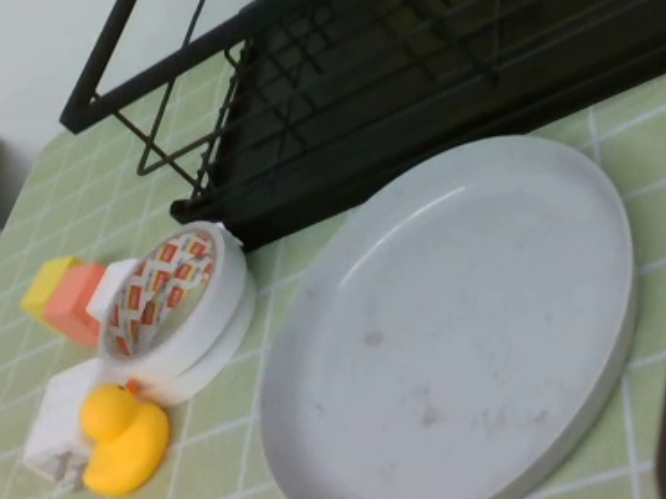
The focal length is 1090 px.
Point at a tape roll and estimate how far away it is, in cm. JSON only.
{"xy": [180, 297], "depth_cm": 60.5}
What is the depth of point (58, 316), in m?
0.68
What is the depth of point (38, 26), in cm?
94.2
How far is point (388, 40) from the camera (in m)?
0.64
